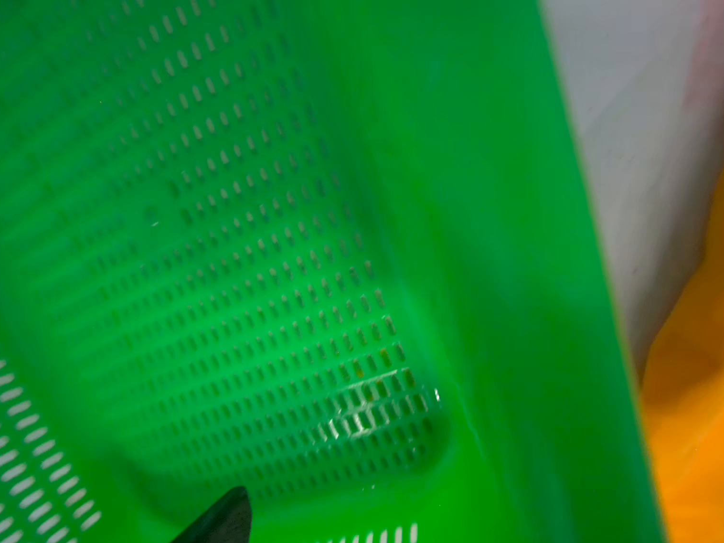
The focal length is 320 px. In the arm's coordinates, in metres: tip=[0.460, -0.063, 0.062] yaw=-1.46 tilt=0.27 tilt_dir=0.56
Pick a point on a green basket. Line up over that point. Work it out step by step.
Green basket: at (282, 279)
Going straight down, the gripper lands at: (417, 400)
Offset right in the image ≈ -0.061 m
Offset up in the image ≈ 0.051 m
Image right, in the arm's axes = (cos(yaw), sin(yaw)) = (cos(-1.46), sin(-1.46)) = (0.111, -0.994)
Image up, in the arm's axes = (-sin(yaw), cos(yaw)) = (0.994, 0.111)
Move = offset right × image right + offset up × image up = -0.061 × (0.111, -0.994) + 0.051 × (0.994, 0.111) = (0.044, 0.066) m
Goal = tip + move = (0.460, -0.063) + (0.044, 0.066) = (0.504, 0.003) m
Length of the move = √(0.044² + 0.066²) = 0.079 m
Lined up to begin with (within 0.02 m)? 0.079 ≥ 0.02, so no
